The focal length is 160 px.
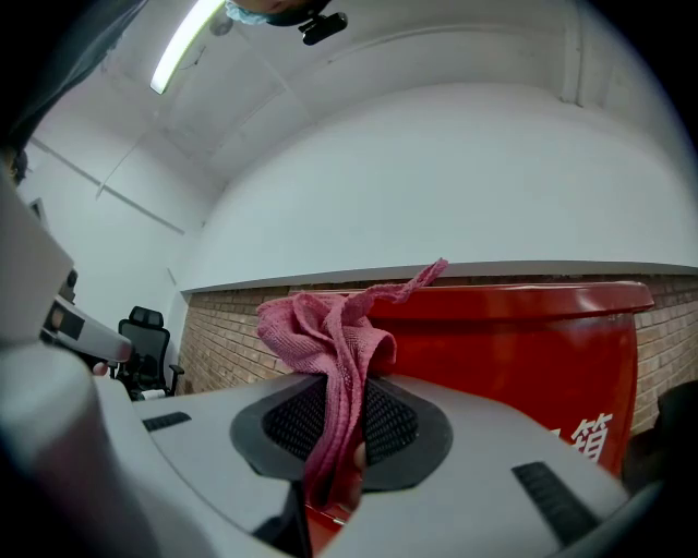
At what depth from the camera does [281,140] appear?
146.4 centimetres

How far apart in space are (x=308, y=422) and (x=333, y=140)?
1239mm

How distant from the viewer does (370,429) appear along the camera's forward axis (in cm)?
7.8

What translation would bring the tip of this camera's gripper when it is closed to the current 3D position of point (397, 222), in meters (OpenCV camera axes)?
(0.154, -0.233, 0.338)

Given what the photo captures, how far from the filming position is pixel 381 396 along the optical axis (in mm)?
75

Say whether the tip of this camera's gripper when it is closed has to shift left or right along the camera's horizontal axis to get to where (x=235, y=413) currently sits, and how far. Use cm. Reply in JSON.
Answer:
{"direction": "left", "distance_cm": 3.4}

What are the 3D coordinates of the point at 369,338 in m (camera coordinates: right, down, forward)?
(0.013, 0.030, 0.092)

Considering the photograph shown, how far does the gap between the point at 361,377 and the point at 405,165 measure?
0.67 m

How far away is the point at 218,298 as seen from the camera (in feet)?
3.70

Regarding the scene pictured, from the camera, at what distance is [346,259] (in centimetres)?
48.5

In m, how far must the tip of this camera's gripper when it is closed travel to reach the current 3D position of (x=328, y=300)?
0.04

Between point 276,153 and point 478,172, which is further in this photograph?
point 276,153

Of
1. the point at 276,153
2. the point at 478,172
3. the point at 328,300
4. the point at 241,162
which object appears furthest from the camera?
the point at 241,162

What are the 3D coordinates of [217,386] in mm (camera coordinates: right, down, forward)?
(-835, 654, 814)

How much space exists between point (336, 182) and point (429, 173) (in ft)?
1.22

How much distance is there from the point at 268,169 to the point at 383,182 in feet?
3.92

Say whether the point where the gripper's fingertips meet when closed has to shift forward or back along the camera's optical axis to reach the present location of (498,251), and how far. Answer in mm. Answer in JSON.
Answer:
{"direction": "forward", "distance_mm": 196}

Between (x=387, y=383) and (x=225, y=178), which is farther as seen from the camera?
(x=225, y=178)

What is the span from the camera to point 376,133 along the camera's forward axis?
65.7 centimetres

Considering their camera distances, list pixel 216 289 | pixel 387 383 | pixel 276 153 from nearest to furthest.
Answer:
pixel 387 383 < pixel 216 289 < pixel 276 153

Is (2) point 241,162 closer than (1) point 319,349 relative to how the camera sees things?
No

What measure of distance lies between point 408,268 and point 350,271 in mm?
165

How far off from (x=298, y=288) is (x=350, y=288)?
26.5 centimetres

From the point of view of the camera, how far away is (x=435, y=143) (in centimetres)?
47.1

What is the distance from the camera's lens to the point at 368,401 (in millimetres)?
83

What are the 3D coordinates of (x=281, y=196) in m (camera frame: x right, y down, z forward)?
(-0.359, -0.500, 0.827)

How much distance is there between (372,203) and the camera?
0.51 metres
